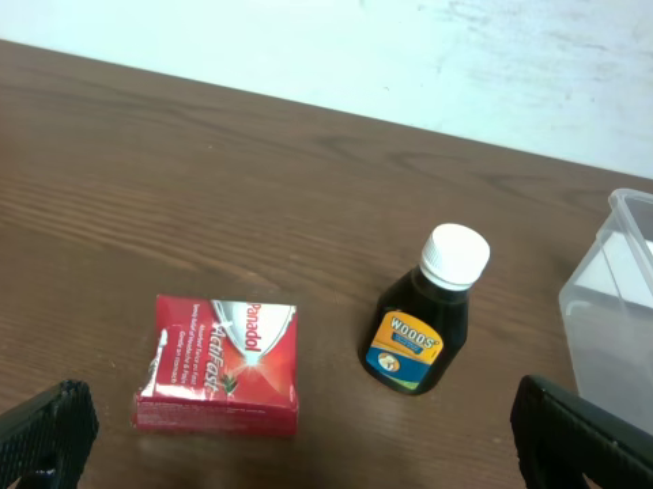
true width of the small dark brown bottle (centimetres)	4.7
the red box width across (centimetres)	7.8
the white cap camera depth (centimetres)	21.5
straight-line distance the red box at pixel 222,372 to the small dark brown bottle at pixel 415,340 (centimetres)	10.8
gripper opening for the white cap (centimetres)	3.0
